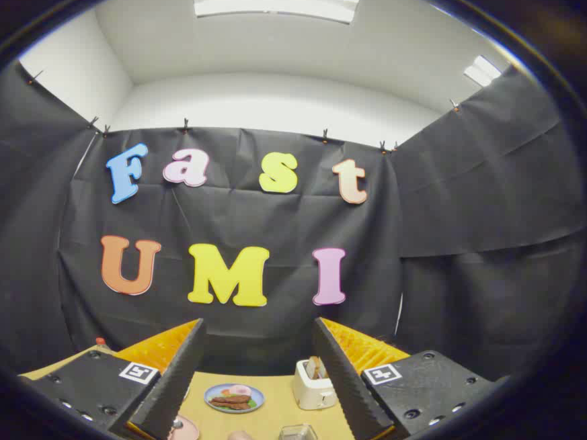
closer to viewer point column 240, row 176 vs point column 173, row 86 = Point column 240, row 176
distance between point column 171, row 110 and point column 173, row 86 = 0.50 m
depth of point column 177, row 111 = 1.46 m
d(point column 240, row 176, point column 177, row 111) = 1.18 m
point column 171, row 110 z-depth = 1.46 m
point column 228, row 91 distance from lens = 1.59 m
